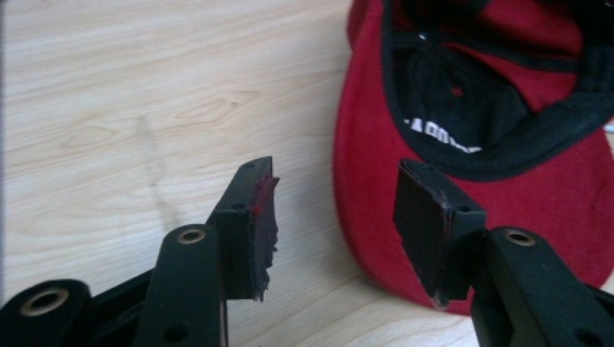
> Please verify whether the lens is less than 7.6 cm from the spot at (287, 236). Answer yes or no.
No
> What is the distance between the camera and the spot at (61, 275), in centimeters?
15.6 cm.
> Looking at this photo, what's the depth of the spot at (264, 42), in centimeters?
26.6 cm or so.
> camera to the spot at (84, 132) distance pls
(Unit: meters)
Around 0.203 m.
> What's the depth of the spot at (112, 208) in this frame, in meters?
Its depth is about 0.176 m.
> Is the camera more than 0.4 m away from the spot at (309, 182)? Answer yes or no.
No
